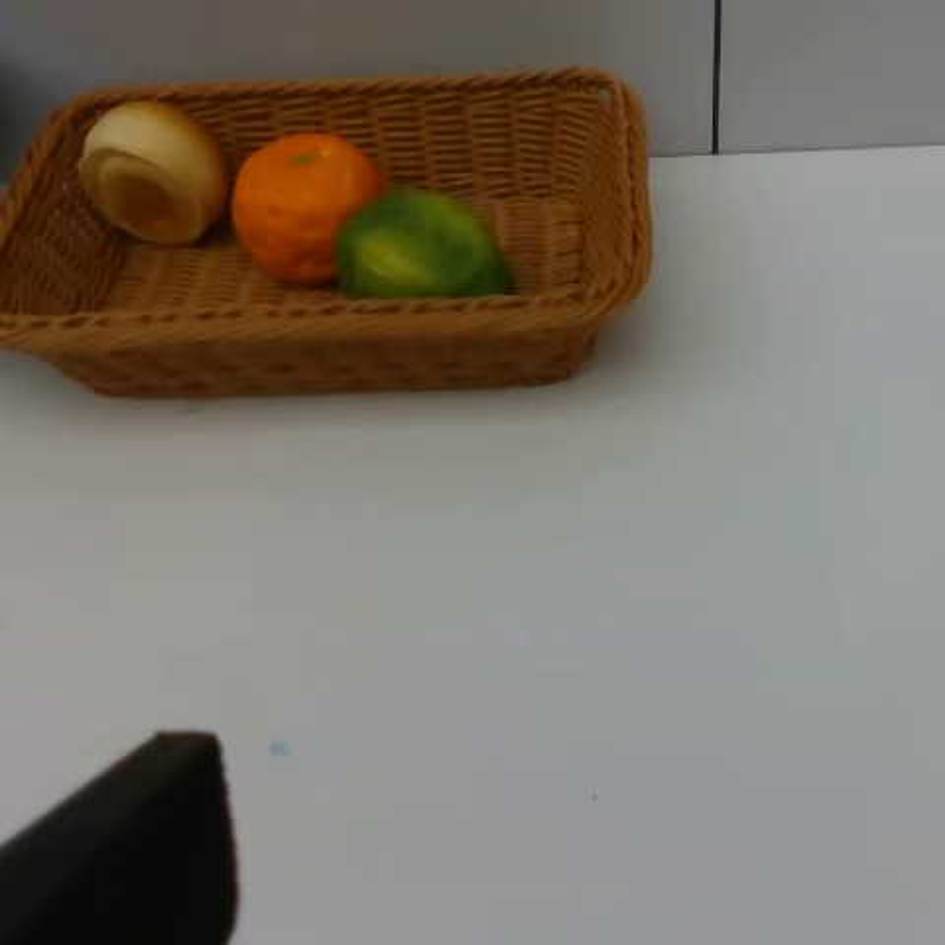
| the tan basket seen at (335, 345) L/R of the gripper | Left. |
| jaw tips to the tan basket forward along the tool axis | 38.5 cm. |
